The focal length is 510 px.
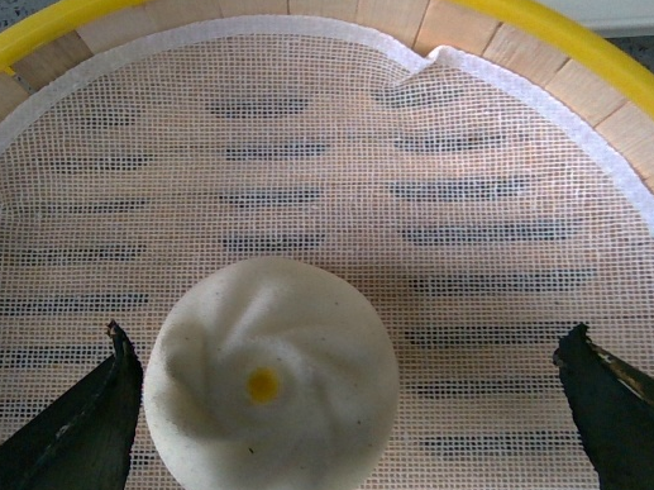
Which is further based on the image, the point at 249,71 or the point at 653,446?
the point at 249,71

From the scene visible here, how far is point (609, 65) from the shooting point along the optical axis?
113 millimetres

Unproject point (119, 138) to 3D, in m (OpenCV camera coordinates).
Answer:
(-0.056, -0.029, 0.133)

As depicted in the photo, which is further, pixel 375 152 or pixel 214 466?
pixel 375 152

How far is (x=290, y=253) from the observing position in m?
0.134

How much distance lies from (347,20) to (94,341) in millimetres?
104

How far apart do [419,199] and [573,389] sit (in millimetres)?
62

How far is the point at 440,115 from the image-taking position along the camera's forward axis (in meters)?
0.140

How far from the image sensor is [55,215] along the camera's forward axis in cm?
13.0

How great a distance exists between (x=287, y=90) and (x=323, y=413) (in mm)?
87

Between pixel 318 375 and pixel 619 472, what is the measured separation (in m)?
0.051

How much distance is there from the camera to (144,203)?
0.134 metres

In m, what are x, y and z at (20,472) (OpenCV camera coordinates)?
(-0.040, 0.030, 0.062)

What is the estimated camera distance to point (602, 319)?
0.131 meters

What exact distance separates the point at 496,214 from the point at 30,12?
0.180 m

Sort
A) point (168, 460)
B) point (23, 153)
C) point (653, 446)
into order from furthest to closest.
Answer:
point (23, 153), point (168, 460), point (653, 446)

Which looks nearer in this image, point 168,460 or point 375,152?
point 168,460

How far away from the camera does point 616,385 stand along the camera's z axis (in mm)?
85

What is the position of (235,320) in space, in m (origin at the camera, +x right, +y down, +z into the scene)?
(-0.018, 0.015, 0.098)

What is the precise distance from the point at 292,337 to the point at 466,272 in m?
0.059

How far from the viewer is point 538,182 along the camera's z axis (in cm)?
13.6

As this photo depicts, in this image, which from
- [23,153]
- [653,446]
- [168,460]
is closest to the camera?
[653,446]

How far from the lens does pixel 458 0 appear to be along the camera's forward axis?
11.6cm
